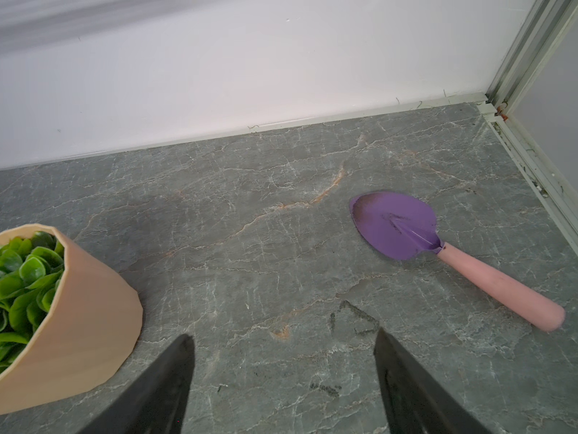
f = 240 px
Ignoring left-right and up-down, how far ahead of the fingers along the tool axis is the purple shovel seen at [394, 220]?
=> Estimated 173 millimeters.
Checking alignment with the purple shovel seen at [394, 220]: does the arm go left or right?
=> Right, I think.
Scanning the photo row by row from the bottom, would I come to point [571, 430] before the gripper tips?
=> Yes.
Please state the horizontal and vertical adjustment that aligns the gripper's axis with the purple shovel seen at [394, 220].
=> Move 125 millimeters right and 45 millimeters down.
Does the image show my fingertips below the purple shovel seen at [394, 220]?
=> Yes.
